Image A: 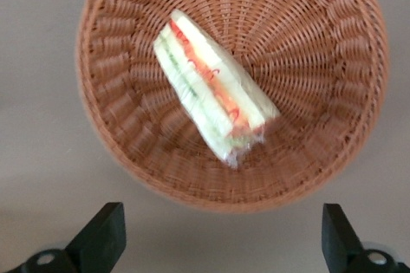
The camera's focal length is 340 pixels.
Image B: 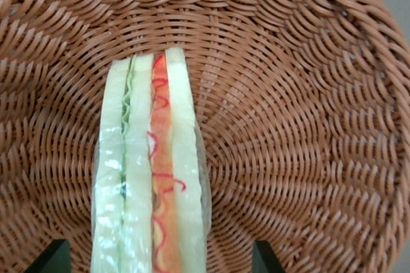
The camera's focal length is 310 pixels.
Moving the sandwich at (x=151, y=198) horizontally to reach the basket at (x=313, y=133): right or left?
Right
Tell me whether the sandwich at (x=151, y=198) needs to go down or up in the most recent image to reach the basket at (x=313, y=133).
Up
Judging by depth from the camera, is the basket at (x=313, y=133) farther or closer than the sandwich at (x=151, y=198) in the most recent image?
Farther
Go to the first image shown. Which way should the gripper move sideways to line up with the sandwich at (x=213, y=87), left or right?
Left
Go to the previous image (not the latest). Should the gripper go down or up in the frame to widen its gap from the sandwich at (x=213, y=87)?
Down
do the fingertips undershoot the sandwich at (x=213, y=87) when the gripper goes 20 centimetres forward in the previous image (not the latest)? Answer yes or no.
No
